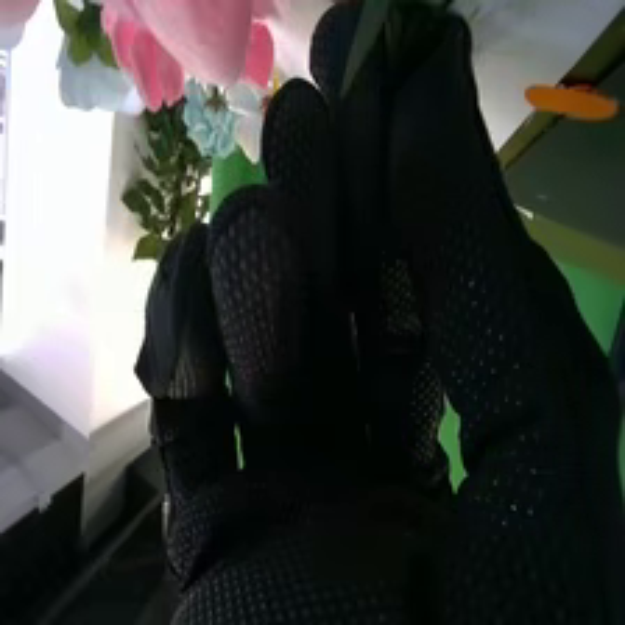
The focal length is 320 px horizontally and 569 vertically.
the spot at <96, 531> depth estimate = 2.71 metres
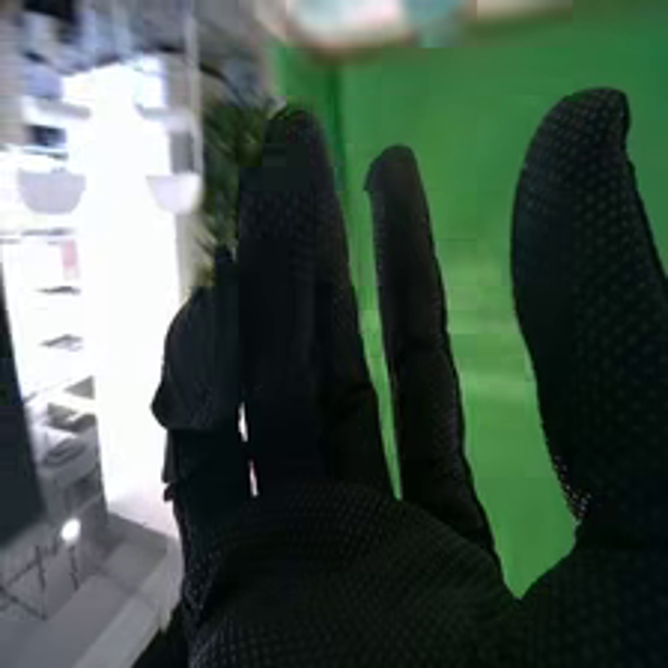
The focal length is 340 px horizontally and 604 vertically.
the spot at <168, 82> depth estimate = 2.25 metres
